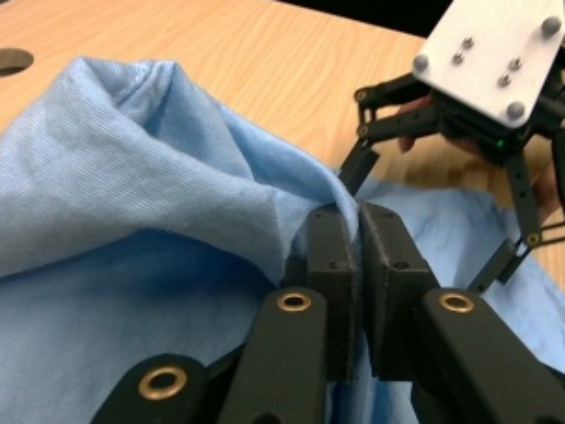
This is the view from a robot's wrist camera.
Q: How big is the depth gap between the point at (512, 246) and the point at (47, 214)? A rough figure will do.
A: The point at (512, 246) sits 8 centimetres further back.
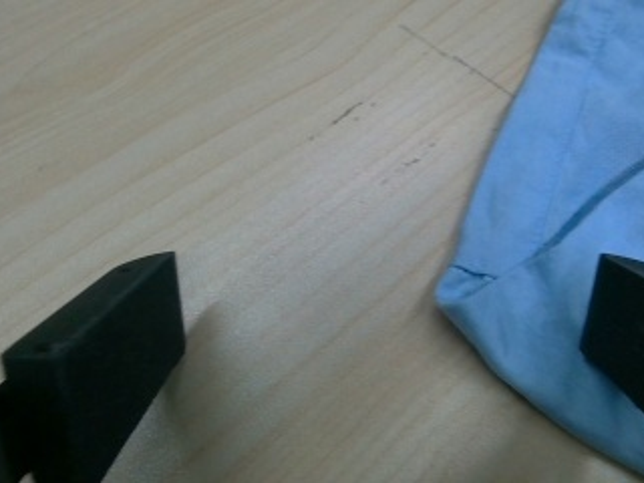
Q: How big is the depth gap between the shirt at (642, 129) and the point at (602, 373)? A rough figure will do.
A: The shirt at (642, 129) sits 4 centimetres further back.
